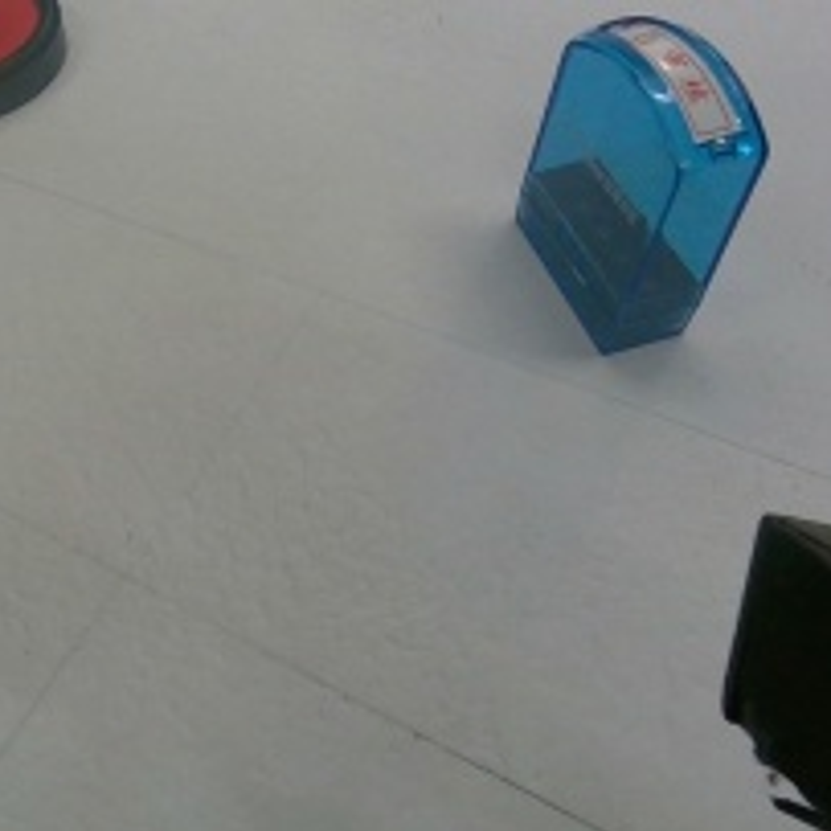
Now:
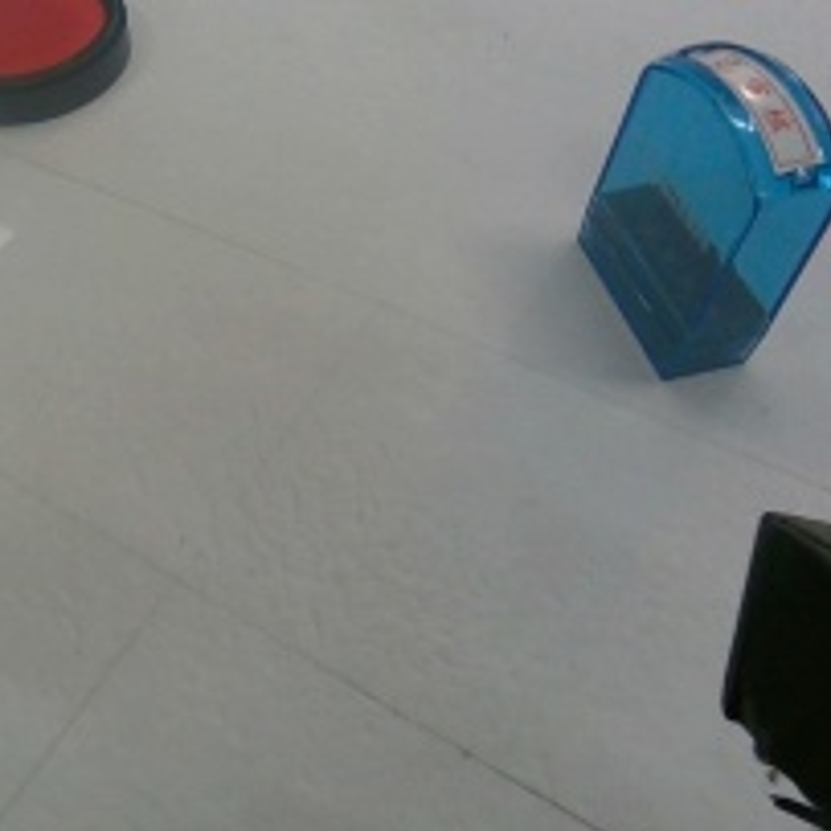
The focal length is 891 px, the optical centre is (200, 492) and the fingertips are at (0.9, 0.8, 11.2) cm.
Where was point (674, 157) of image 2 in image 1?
[600, 132]
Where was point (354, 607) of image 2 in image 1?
[303, 595]
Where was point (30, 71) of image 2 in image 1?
out of view
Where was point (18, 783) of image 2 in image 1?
out of view
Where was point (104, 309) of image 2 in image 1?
[46, 308]
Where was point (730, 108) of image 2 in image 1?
[648, 80]
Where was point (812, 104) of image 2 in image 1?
[727, 73]
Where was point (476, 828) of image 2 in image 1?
[430, 809]
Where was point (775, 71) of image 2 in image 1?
[691, 42]
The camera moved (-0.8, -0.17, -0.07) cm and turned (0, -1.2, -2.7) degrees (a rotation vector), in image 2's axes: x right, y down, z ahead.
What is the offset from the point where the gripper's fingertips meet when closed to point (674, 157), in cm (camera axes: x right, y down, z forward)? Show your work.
Same point in image 1: (600, 132)
Lens distortion: small
Without the rotation = (600, 132) rotated by (0, 1.2, 2.7) degrees = (639, 148)
Parallax in x = 639 − 674 = -35 px
Pixels from centre = 639 − 200 = 439 px
Depth = (focal length × move right − pixels from centre × move ahead) / parallax = (891 × (-0.8) − 439 × (-0.07)) / (-35) = (-712.8 − (-30.73)) / (-35) = -682.07 / (-35) = 19.5 cm
Right of the camera = (x − centre x) × depth / focal length = (674 − 200) × 19.5 / 891 = 10.4 cm
Down from the camera = (y − centre y) × depth / focal length = (157 − 492) × 19.5 / 891 = -7.3 cm
From the fingertips = (right, down, depth) − fingertips = (10.4, -7.3, 19.5) − (0.9, 0.8, 11.2) = (9.5, -8.1, 8.3) cm
If I closed now, would that point be between the fingertips? no
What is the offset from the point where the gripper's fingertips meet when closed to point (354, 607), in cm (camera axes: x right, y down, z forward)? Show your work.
Same point in image 1: (303, 595)
Lens distortion: small
Without the rotation = (303, 595) rotated by (0, 1.2, 2.7) degrees = (317, 600)
Parallax in x = 317 − 354 = -37 px
Pixels from centre = 317 − 200 = 117 px
Depth = (focal length × move right − pixels from centre × move ahead) / parallax = (891 × (-0.8) − 117 × (-0.07)) / (-37) = (-712.8 − (-8.19)) / (-37) = -704.61 / (-37) = 19.0 cm
Right of the camera = (x − centre x) × depth / focal length = (354 − 200) × 19.0 / 891 = 3.3 cm
Down from the camera = (y − centre y) × depth / focal length = (607 − 492) × 19.0 / 891 = 2.5 cm
From the fingertips = (right, down, depth) − fingertips = (3.3, 2.5, 19.0) − (0.9, 0.8, 11.2) = (2.4, 1.7, 7.8) cm
If I closed now, would that point be between the fingertips? no
